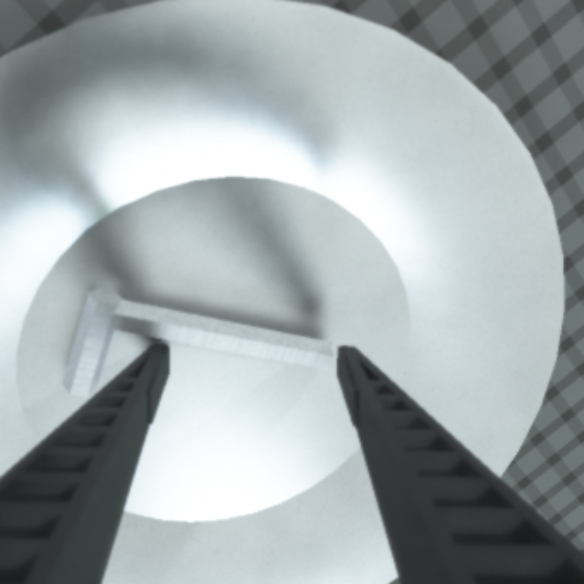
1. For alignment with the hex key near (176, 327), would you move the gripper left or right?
left
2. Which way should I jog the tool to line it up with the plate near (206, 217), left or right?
left
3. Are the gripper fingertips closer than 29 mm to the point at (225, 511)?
no
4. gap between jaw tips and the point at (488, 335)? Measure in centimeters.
6.7 cm
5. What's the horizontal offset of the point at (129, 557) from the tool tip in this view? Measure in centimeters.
left: 3.5 cm
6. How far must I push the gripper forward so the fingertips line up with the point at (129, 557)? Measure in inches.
0.3 in
